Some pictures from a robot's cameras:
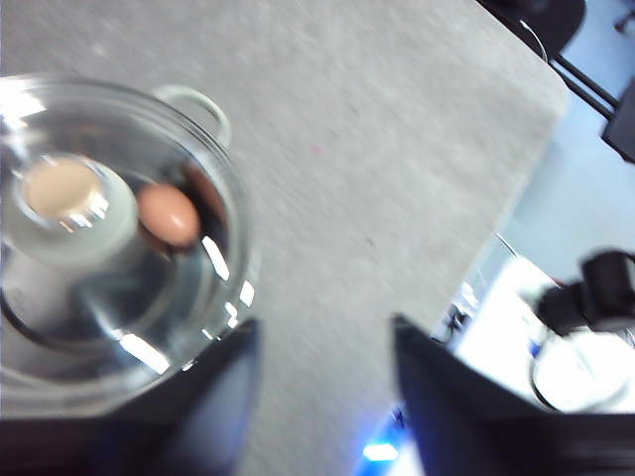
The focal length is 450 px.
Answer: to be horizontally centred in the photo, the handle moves right.
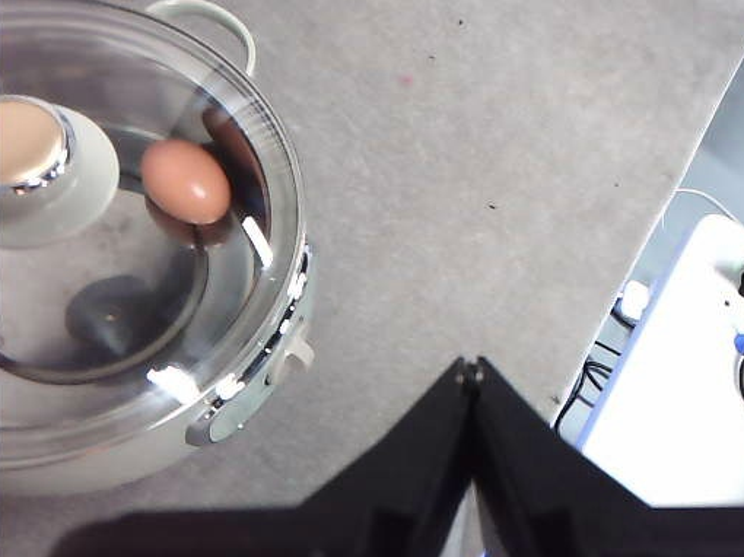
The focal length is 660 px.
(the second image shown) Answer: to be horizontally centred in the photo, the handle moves right.
